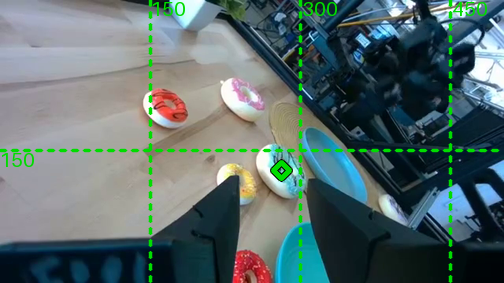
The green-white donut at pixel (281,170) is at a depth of 349 mm.
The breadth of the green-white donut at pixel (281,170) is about 83 mm.
